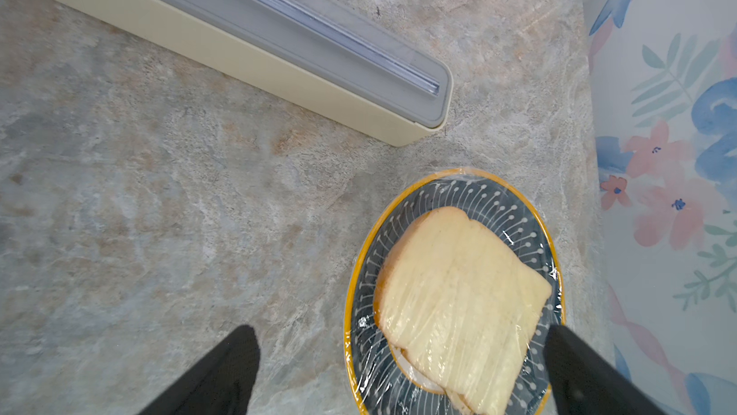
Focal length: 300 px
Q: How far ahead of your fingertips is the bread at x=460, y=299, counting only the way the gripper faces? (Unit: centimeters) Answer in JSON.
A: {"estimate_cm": 11.2}
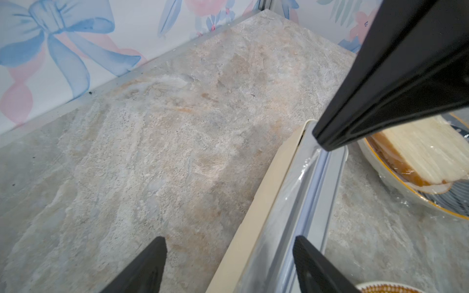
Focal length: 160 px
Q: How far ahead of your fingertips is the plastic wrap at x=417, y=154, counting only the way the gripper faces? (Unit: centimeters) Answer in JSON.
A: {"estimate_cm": 12.0}
